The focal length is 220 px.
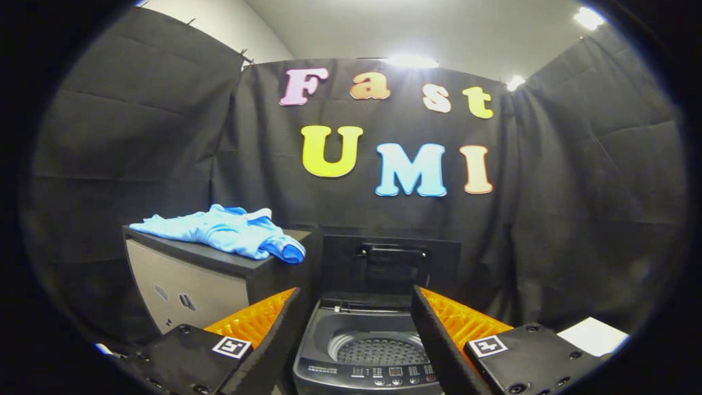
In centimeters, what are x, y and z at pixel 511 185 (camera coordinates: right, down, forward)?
(87.0, -8.4, 100.1)

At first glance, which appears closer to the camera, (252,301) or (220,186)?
(252,301)

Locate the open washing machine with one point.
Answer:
(366, 372)

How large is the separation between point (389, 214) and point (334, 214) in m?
0.28

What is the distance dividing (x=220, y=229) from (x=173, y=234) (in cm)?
10.4

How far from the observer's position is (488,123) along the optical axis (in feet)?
3.53

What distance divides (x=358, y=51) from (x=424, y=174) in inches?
87.74

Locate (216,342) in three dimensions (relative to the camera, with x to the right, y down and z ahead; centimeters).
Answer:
(-5.5, 6.5, 5.9)

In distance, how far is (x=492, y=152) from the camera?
1.05 meters

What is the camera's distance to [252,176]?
1.09 meters

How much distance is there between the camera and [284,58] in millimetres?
2073

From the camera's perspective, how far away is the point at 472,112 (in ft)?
3.58

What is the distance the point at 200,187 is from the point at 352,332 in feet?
3.35

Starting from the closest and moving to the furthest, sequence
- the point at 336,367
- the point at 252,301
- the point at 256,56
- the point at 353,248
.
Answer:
the point at 252,301
the point at 336,367
the point at 353,248
the point at 256,56

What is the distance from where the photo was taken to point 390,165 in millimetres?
1117

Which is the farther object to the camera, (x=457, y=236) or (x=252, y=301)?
(x=457, y=236)

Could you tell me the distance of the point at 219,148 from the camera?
1064 mm

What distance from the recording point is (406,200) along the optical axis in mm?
1095
